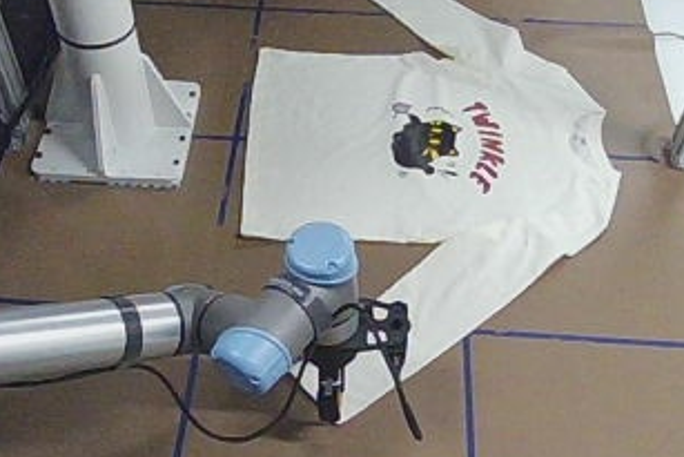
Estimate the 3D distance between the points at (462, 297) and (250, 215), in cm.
37.6
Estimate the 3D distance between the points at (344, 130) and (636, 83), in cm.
57.8
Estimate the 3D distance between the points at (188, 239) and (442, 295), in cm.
42.0
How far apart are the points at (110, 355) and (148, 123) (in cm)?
70.7
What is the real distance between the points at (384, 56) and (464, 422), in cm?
82.5
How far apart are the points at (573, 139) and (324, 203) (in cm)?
47.4
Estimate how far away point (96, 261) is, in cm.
131.1
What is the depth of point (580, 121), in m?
1.503
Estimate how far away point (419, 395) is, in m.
1.172
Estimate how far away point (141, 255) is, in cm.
131.3
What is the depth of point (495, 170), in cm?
143.1
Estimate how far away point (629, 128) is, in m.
1.499
